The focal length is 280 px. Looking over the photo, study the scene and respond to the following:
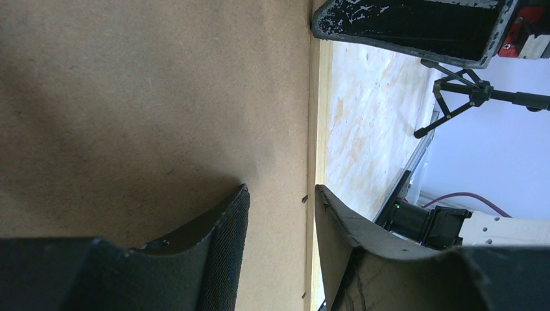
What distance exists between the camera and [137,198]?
0.104 m

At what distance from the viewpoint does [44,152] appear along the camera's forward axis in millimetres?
76

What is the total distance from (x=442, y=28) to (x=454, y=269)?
114 millimetres

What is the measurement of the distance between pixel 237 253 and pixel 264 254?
89 mm

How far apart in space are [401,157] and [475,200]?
0.407m

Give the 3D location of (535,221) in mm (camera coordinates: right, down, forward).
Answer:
(321, 84, 348)

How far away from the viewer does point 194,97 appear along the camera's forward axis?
0.361 ft

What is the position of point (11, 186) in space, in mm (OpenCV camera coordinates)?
(-71, 8, 74)

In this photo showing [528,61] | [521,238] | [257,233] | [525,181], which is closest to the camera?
[257,233]

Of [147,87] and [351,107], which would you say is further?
[351,107]

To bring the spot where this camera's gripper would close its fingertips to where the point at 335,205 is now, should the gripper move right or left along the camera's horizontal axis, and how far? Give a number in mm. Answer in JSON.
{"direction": "right", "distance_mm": 22}

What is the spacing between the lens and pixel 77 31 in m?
0.073

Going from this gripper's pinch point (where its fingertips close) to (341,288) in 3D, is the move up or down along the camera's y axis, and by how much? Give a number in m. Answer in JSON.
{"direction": "down", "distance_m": 0.021}

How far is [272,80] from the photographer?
14.5cm

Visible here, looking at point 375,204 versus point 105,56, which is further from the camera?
point 375,204

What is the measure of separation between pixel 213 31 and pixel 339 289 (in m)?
0.102

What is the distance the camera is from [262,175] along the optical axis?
0.543 feet

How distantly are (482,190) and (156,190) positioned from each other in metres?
0.856

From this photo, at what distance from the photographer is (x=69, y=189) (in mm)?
85

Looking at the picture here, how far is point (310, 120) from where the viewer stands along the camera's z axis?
18.8cm

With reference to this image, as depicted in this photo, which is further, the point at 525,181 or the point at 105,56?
the point at 525,181

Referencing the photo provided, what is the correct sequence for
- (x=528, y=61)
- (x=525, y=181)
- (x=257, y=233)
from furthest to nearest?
(x=525, y=181), (x=528, y=61), (x=257, y=233)

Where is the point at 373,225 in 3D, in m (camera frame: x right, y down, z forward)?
(0.031, 0.023, 0.092)

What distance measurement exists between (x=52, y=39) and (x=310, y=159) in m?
0.160

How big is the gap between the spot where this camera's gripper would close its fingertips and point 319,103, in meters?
0.068

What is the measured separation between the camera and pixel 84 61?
7.6 centimetres

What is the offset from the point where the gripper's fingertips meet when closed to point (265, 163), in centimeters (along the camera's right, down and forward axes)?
(-0.8, -1.5, 1.6)
